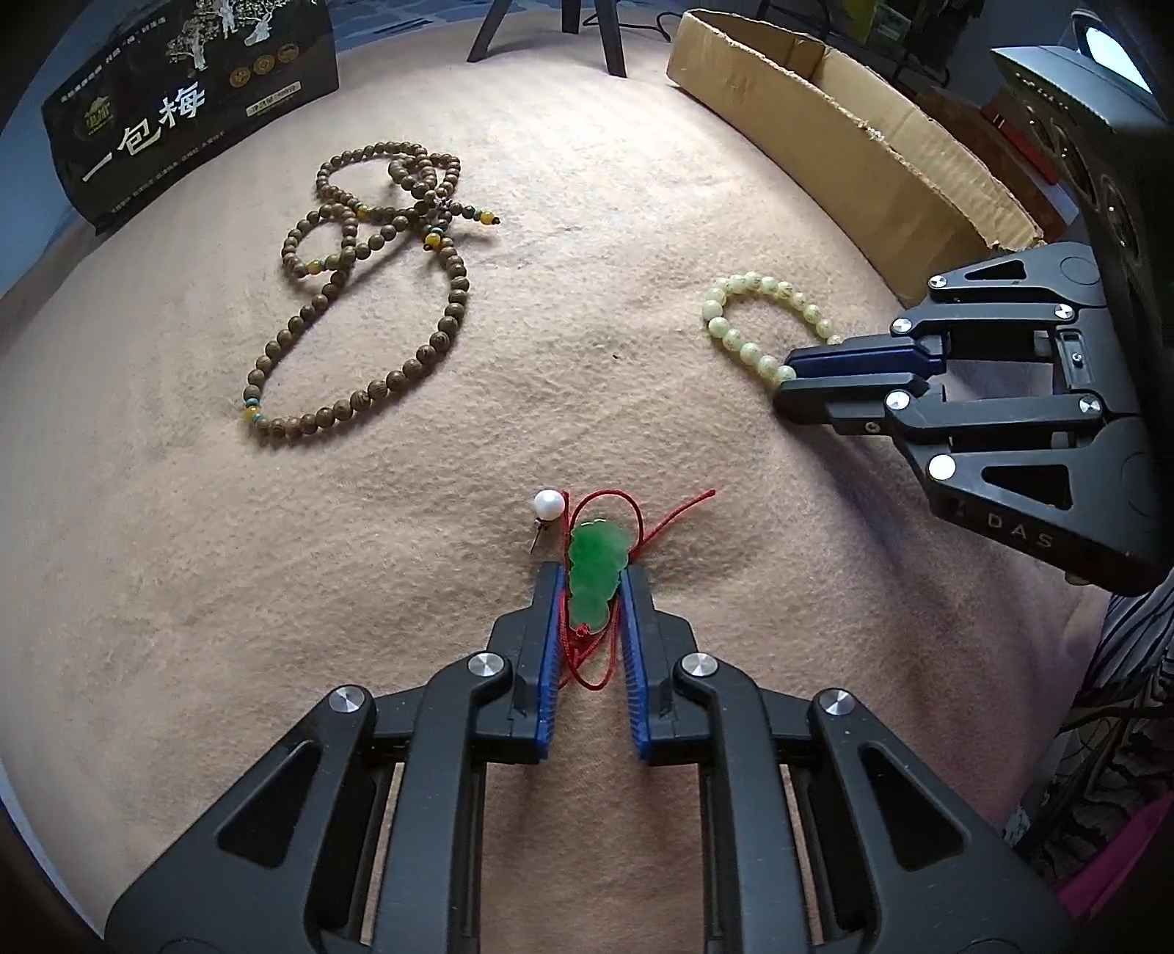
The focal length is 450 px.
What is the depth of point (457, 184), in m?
0.173
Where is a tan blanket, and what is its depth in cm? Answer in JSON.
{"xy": [393, 561], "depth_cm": 11.6}
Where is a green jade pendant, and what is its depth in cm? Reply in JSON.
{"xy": [596, 551], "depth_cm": 12.1}
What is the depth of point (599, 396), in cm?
14.0
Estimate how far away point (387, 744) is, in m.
0.062
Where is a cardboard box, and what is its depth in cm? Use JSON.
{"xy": [915, 200], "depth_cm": 13.6}
